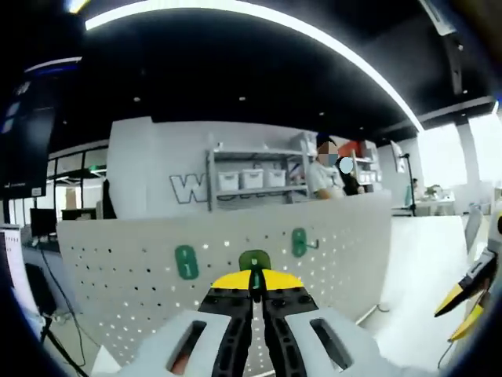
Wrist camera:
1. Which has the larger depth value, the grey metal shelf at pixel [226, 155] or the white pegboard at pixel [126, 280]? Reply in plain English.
The more distant is the grey metal shelf.
